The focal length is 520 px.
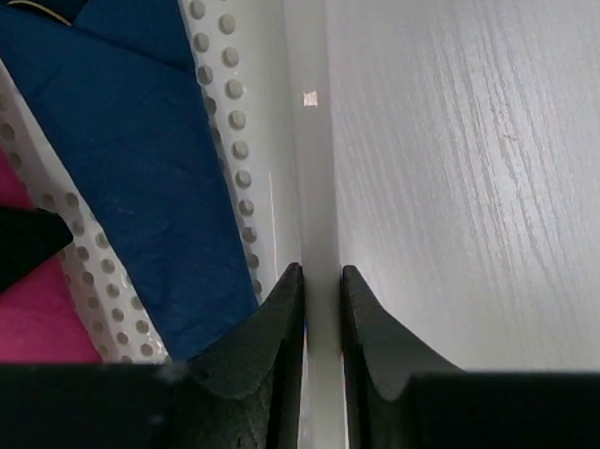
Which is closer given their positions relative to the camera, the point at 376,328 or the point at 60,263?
the point at 376,328

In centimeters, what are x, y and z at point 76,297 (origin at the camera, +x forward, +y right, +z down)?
(22.5, -9.4, 3.1)

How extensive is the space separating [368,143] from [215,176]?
6.1 cm

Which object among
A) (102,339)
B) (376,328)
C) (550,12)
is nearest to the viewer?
(376,328)

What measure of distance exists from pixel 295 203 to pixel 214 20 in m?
0.074

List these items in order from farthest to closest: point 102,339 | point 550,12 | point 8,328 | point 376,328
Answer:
1. point 102,339
2. point 8,328
3. point 550,12
4. point 376,328

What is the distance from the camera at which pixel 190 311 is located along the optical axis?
21.7cm

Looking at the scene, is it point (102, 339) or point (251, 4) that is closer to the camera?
point (251, 4)

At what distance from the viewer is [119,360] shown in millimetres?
232

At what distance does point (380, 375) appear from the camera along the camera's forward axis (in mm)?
75

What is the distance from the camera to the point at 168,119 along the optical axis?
0.194m

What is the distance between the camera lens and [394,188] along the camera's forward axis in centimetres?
21.0

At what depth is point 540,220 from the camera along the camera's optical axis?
0.679ft

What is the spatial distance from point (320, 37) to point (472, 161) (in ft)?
0.249

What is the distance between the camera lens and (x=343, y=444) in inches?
6.07

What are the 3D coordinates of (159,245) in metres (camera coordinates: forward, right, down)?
(0.209, -0.055, 0.008)

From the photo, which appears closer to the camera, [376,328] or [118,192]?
[376,328]

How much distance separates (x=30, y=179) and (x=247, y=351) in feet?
0.539

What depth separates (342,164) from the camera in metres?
0.209

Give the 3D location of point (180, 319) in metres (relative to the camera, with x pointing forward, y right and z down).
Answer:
(0.218, -0.049, 0.039)

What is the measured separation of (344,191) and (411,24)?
69mm

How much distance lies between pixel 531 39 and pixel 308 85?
85 millimetres

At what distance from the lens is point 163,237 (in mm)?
208
